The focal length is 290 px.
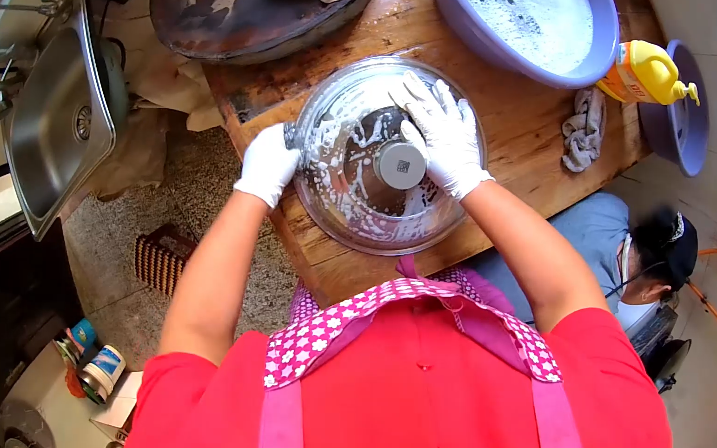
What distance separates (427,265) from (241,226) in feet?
1.12

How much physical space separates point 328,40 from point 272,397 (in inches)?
18.52

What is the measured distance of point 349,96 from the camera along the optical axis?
0.37m

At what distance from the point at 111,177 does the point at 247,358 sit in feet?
3.02

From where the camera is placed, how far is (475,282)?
0.61m

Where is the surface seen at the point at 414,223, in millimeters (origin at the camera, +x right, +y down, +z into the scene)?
(83, 0, 423)

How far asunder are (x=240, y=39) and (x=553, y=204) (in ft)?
2.08

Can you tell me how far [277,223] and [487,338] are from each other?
40.0 centimetres

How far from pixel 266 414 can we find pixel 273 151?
12.49 inches

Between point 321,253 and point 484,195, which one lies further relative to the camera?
point 321,253

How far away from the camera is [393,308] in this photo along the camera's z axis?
0.23m

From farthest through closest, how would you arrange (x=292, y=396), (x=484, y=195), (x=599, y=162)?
(x=599, y=162)
(x=484, y=195)
(x=292, y=396)

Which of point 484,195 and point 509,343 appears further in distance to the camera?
point 484,195

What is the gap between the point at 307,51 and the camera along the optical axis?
399 millimetres

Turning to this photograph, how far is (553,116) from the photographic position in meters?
0.43

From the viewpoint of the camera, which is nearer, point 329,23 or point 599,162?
point 329,23

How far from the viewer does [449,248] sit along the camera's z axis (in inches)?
20.10

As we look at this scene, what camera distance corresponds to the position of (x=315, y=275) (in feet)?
1.72

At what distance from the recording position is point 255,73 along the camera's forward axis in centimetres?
40.4

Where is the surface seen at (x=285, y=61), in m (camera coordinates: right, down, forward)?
(-0.119, -0.264, 0.402)

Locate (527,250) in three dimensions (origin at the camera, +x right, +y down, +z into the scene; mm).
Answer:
(183, 30, 271)

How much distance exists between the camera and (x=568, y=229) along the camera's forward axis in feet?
1.58

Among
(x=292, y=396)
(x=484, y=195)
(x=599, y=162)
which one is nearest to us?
(x=292, y=396)
